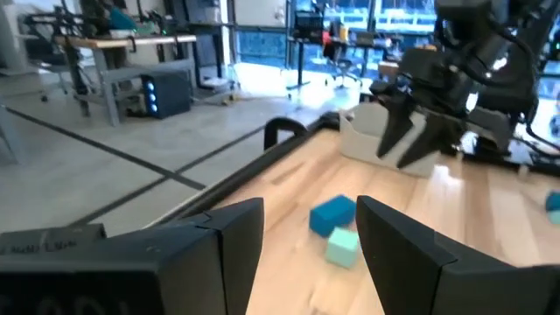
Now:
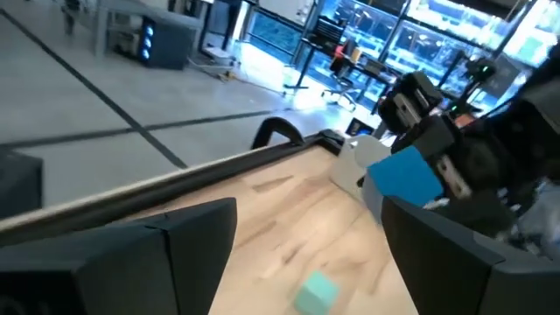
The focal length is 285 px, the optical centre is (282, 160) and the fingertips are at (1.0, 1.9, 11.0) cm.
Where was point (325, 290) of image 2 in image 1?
[350, 241]
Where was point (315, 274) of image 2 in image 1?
[340, 232]
